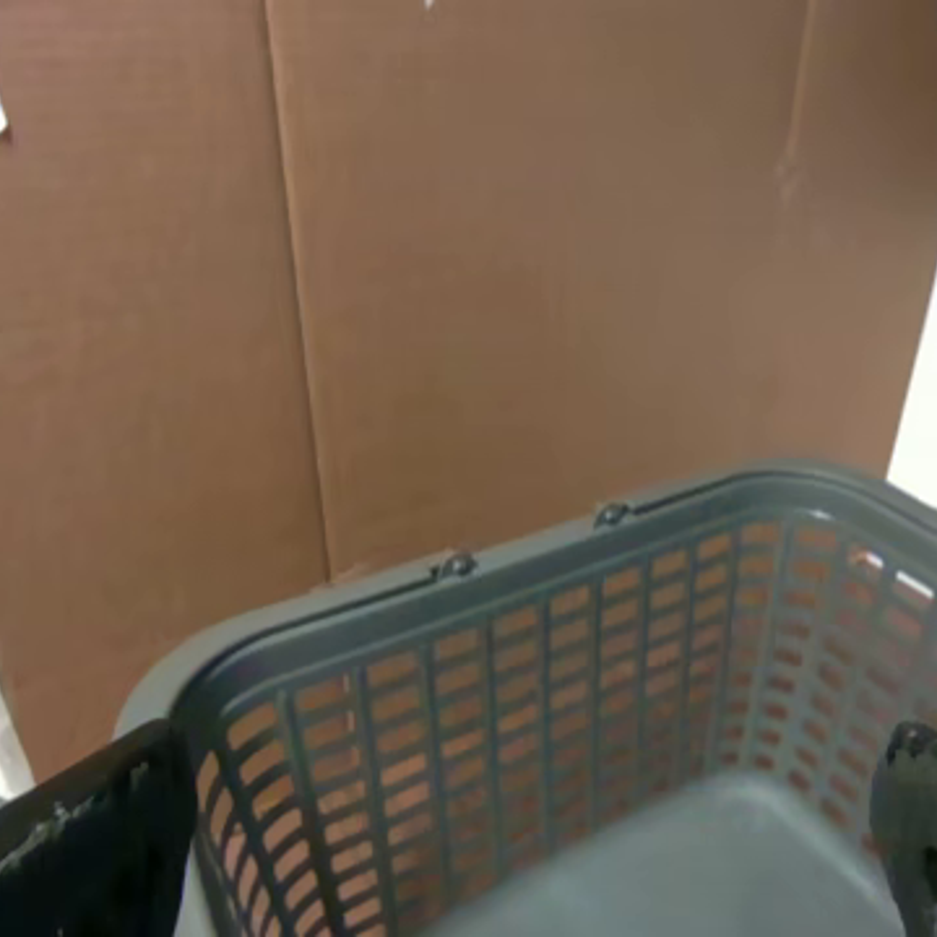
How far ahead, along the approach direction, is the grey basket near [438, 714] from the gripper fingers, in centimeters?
26.2
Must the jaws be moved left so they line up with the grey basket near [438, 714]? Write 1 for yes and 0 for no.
1
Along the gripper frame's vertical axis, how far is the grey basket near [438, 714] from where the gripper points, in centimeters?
23.0 down
